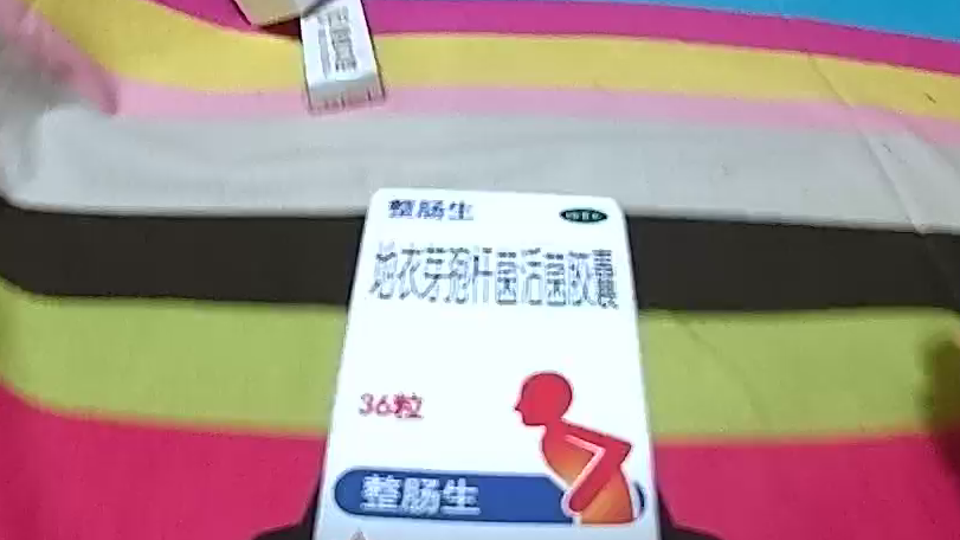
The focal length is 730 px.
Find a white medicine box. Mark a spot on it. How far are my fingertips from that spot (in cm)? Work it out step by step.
Where the fingertips would meet: pixel (484, 484), depth ≈ 13.1 cm
White medicine box: pixel (488, 418), depth ≈ 10.3 cm
Ahead = object depth - fingertip depth = 10.3 - 13.1 = -2.8 cm
Right of the fingertips ≈ 0.1 cm
Down from the fingertips ≈ -1.7 cm
Distance = √(ahead² + right² + down²) = √((-2.8)² + 0.1² + (-1.7)²) = 3.3 cm
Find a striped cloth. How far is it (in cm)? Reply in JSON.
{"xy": [833, 159], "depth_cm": 26.6}
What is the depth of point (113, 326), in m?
0.208
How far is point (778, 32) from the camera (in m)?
0.331
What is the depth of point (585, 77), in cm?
30.2
